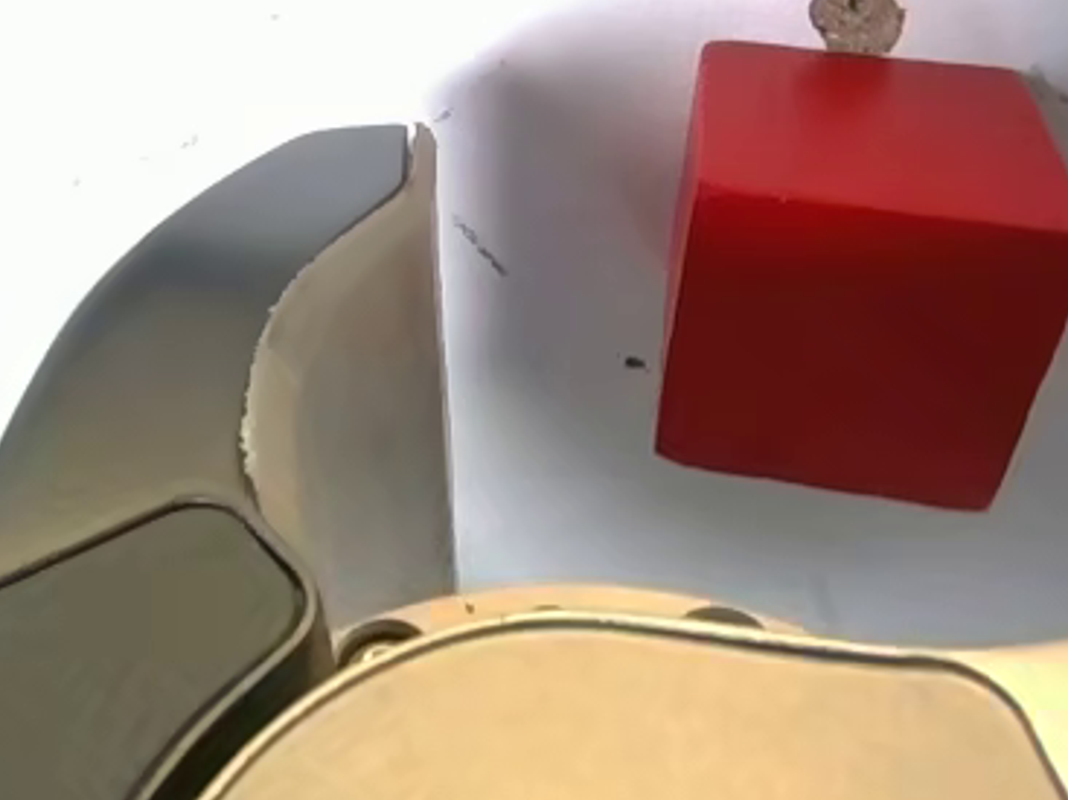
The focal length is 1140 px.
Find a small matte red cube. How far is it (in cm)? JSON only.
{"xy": [886, 237], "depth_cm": 11.4}
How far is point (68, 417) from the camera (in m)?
0.082
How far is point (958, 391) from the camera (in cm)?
12.0
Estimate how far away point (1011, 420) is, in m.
0.121
